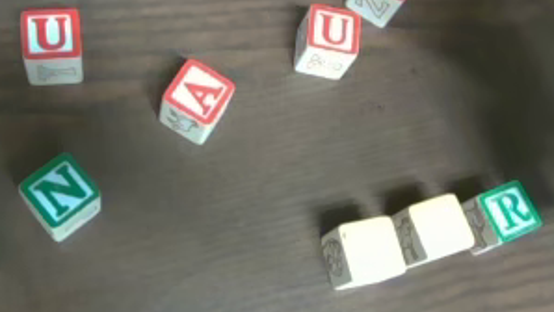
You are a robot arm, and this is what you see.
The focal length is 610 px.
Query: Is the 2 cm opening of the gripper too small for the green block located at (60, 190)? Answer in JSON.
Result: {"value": true}
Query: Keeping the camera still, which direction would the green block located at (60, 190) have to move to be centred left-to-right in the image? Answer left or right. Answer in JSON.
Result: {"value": "right"}
